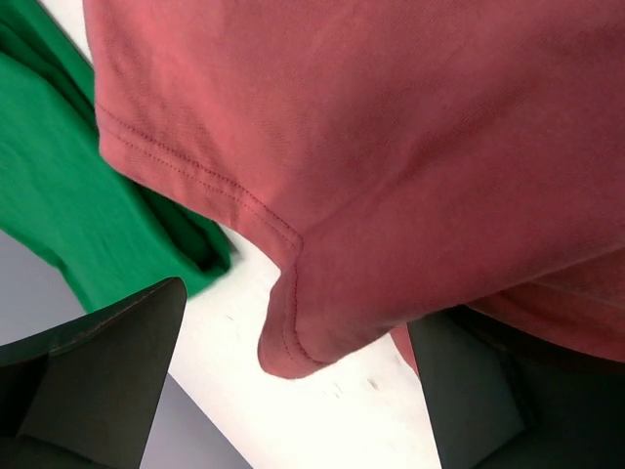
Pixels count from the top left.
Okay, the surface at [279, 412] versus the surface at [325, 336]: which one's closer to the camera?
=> surface at [325, 336]
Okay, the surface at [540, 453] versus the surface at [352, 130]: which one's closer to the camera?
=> surface at [540, 453]
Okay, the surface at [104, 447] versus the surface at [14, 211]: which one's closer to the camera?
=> surface at [104, 447]
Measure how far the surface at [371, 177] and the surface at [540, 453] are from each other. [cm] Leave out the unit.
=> 7.5
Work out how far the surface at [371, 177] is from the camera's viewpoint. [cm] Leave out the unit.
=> 11.0
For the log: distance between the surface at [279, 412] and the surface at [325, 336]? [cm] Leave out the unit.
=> 20.2
